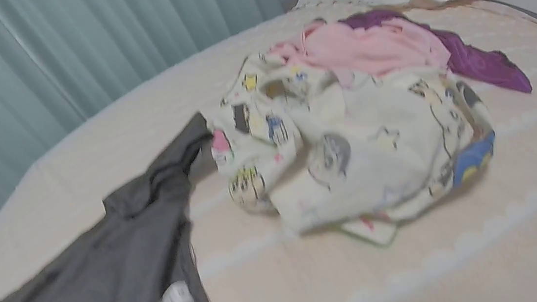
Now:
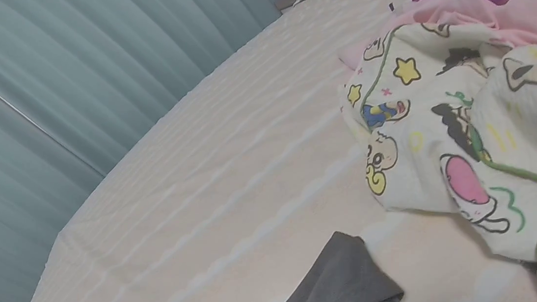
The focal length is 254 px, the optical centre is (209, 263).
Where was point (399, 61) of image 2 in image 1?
[246, 76]
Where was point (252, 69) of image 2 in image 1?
[218, 59]
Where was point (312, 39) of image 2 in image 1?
[268, 45]
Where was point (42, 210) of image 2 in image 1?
[22, 139]
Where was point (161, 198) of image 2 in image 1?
[114, 143]
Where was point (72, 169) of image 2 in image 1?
[59, 107]
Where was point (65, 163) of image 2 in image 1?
[53, 100]
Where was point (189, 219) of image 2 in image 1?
[121, 158]
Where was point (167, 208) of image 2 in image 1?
[114, 150]
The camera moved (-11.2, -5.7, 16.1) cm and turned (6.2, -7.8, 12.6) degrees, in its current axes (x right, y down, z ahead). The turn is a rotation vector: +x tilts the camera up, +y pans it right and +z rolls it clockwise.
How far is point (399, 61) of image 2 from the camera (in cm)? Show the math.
Match in image 1: (246, 76)
Lens distortion: too large to triangulate
Estimated depth ≈ 13.7 cm
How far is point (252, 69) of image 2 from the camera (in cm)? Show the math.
Match in image 1: (218, 59)
Lens distortion: too large to triangulate
Estimated depth ≈ 53.2 cm
